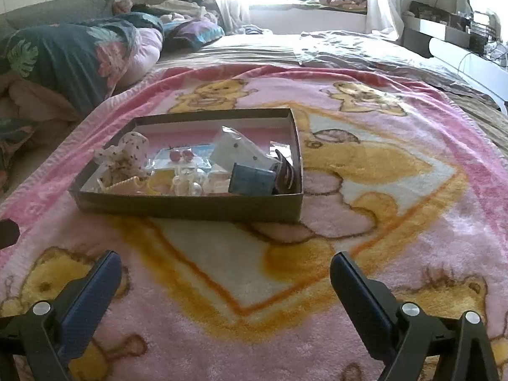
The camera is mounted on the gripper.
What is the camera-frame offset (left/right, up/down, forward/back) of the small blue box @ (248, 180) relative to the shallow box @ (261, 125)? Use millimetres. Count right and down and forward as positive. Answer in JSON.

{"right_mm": -41, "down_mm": 98, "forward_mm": -184}

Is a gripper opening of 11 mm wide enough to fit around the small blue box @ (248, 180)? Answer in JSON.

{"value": false}

